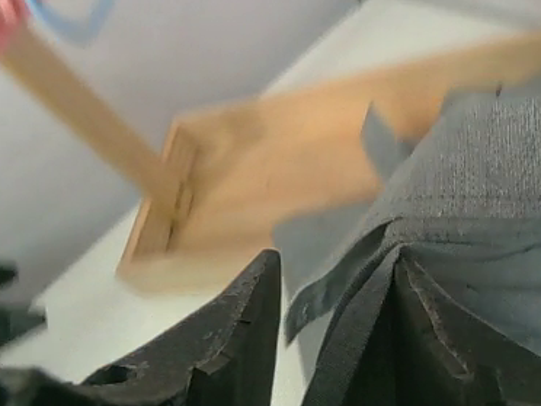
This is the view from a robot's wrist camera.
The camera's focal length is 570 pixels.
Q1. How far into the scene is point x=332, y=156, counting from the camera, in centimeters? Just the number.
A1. 64.6

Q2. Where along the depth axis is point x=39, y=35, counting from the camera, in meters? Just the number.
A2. 0.679

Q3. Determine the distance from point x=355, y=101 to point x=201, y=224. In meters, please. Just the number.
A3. 0.231

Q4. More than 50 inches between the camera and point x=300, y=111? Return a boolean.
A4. False

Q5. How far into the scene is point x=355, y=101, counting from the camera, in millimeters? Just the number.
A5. 665

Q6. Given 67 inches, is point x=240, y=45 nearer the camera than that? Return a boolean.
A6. True

